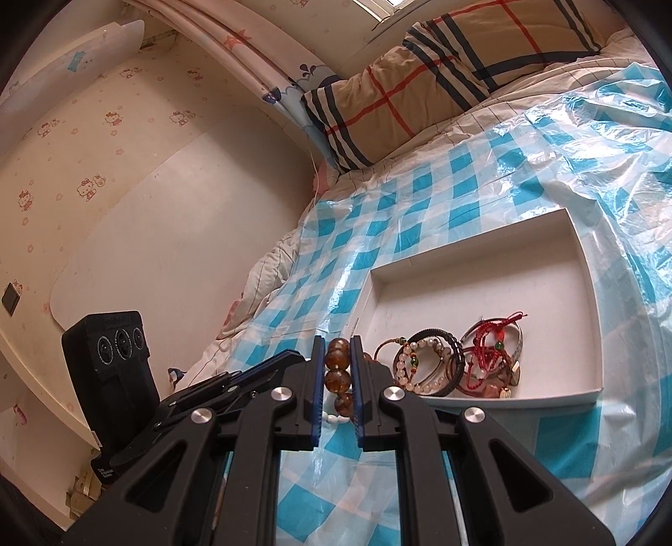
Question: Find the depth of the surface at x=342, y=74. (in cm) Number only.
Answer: 82.2

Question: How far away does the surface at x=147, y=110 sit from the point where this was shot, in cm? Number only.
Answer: 74.2

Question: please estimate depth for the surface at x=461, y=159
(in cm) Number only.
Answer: 49.4

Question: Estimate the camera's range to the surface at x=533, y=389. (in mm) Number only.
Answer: 151

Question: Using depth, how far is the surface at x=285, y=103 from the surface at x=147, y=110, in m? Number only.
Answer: 0.680

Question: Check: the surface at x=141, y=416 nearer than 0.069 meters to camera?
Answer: no

